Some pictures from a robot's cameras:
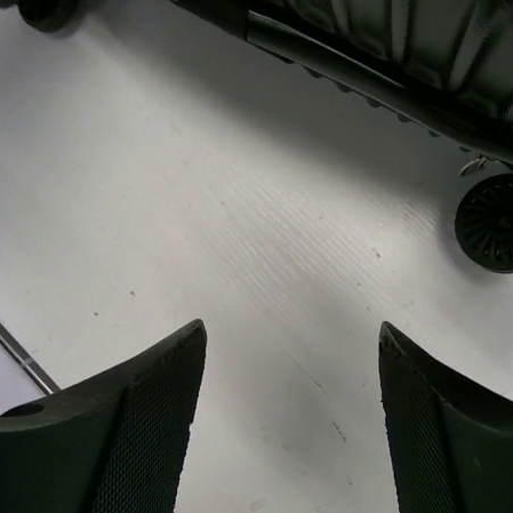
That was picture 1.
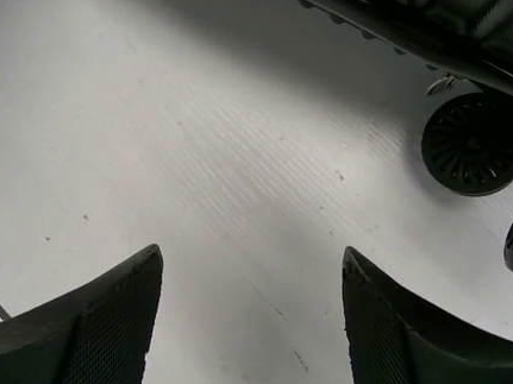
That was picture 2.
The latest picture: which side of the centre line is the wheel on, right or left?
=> right
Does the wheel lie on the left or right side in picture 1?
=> right
